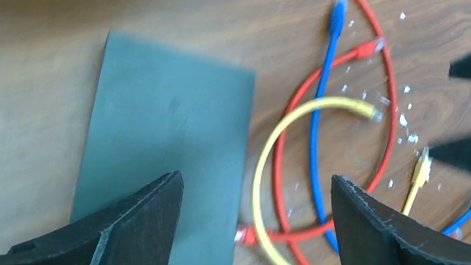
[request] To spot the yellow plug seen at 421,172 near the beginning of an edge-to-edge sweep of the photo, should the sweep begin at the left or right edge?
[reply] Right
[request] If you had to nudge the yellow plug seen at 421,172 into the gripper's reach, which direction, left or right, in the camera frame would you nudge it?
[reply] Left
